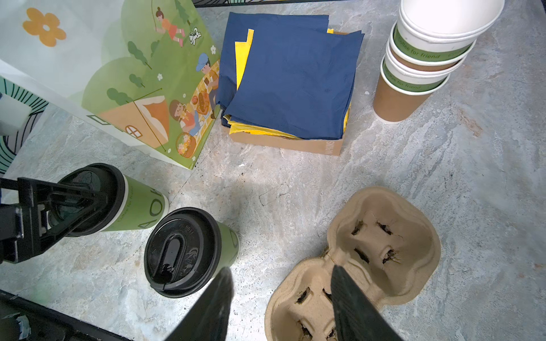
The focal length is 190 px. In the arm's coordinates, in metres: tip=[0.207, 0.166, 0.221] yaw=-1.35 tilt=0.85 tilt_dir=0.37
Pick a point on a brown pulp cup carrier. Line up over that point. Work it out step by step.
Brown pulp cup carrier: pixel (384, 240)
Where the gripper would land: (302, 256)
Offset right in the picture ≈ 0.109 m
Offset up in the picture ≈ 0.020 m
Picture right, in the arm's axes = (cos(yaw), sin(yaw)) = (cos(-1.35), sin(-1.35)) = (0.219, -0.976)
Picture up, in the arm's axes = (-sin(yaw), cos(yaw)) = (0.976, 0.219)
Move = offset right · picture right + offset up · picture up = 0.109 · (0.219, -0.976) + 0.020 · (0.976, 0.219) = (0.043, -0.102) m
Target = tip + move = (0.207, 0.166) + (0.043, -0.102) = (0.250, 0.064) m
Distance to move = √(0.043² + (-0.102)²) = 0.111 m
Lined up to begin with (within 0.02 m)? 0.111 ≥ 0.02, so no
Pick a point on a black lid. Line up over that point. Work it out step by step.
Black lid: pixel (182, 250)
Where the gripper would land: (302, 256)
Offset right in the picture ≈ -0.118 m
Offset up in the picture ≈ 0.010 m
Picture right, in the arm's axes = (cos(yaw), sin(yaw)) = (cos(-1.35), sin(-1.35)) = (0.219, -0.976)
Picture up, in the arm's axes = (-sin(yaw), cos(yaw)) = (0.976, 0.219)
Move = offset right · picture right + offset up · picture up = -0.118 · (0.219, -0.976) + 0.010 · (0.976, 0.219) = (-0.016, 0.117) m
Target = tip + move = (0.207, 0.166) + (-0.016, 0.117) = (0.191, 0.283) m
Distance to move = √((-0.016)² + 0.117²) = 0.118 m
Lined up to begin with (within 0.02 m)? 0.118 ≥ 0.02, so no
